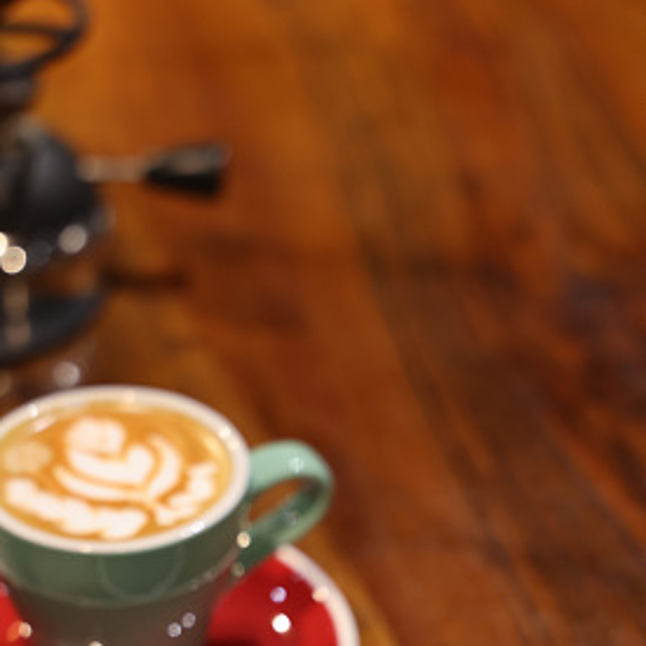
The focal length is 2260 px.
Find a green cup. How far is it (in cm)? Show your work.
Pixel: (132, 532)
Edges: (24, 621), (240, 438)
Span in the image = sqrt((240 - 24)^2 + (621 - 438)^2) = 283 px
True span: about 8.9 cm
Distance = focal length * true span / span in the image = 2260 * 8.9 / 283 = 71.1 cm
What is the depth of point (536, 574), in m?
0.813
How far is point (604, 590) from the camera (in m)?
0.804
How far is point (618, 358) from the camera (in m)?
0.952
